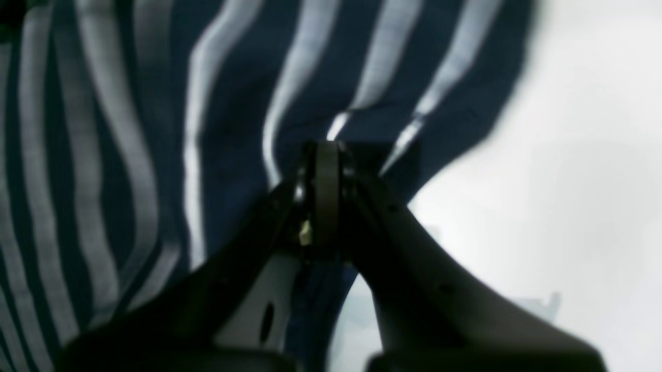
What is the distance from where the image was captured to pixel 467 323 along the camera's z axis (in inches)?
1.93
